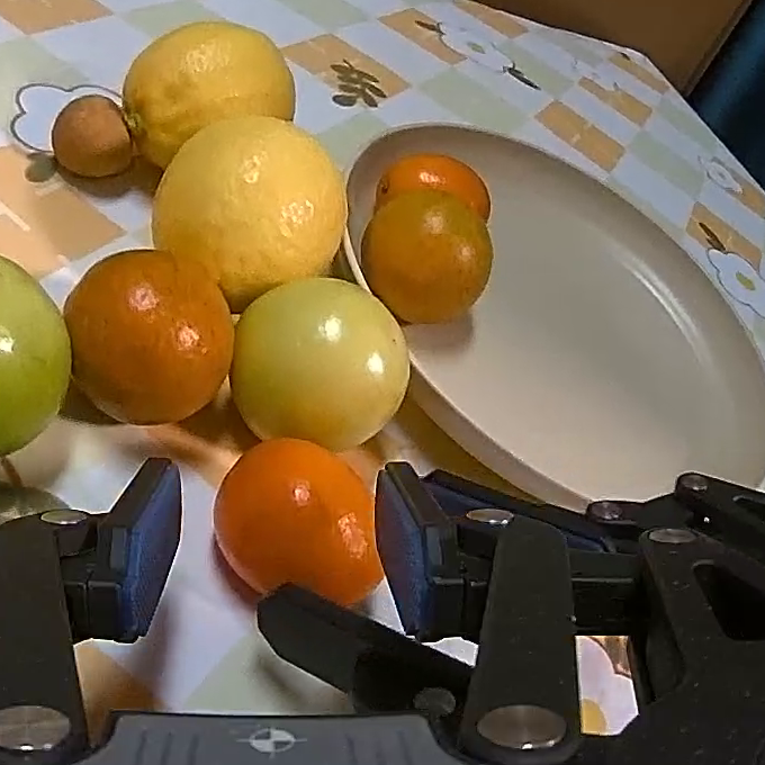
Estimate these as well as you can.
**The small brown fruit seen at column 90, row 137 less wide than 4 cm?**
Yes

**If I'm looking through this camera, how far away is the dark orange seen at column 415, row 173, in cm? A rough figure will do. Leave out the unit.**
30

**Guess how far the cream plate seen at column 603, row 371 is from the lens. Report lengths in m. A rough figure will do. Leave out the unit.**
0.30

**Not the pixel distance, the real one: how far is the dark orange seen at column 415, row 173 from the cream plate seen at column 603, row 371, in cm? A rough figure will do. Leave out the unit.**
11

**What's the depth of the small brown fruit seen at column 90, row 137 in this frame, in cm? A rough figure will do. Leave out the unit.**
26

